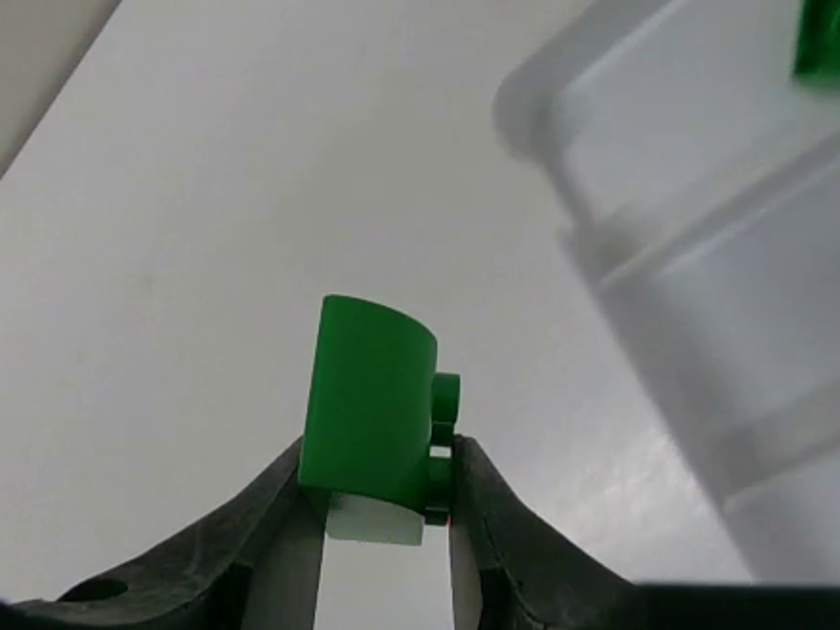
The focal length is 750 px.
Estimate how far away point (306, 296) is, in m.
0.361
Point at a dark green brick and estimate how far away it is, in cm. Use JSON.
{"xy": [371, 413], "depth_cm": 12.1}
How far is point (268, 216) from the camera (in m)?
0.372
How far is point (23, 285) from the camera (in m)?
0.496
